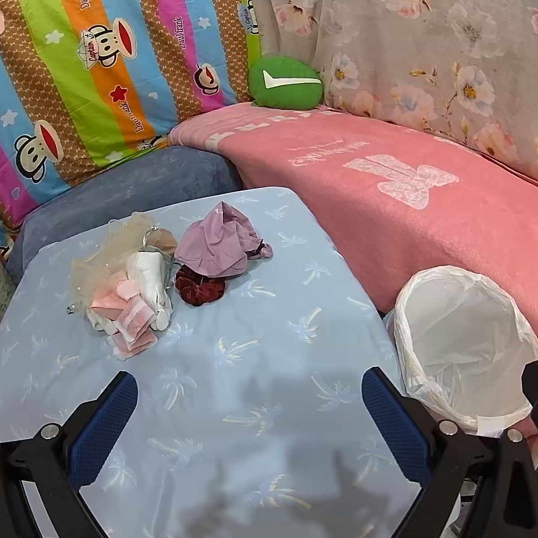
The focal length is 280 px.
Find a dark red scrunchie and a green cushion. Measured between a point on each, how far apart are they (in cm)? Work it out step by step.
Dark red scrunchie: pixel (198, 289), depth ≈ 36.0 cm
Green cushion: pixel (275, 71), depth ≈ 96.7 cm
Gap across the image ≈ 103.2 cm
Depth gap = 96.7 - 36.0 = 60.7 cm
Total distance = √(gap across the image² + depth gap²) = √(103.2² + 60.7²) = 119.7 cm
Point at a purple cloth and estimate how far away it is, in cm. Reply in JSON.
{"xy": [215, 245], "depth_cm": 34.9}
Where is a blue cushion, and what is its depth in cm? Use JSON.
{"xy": [168, 176], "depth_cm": 76.3}
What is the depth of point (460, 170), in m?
0.52
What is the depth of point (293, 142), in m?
0.68
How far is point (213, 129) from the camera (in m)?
0.86
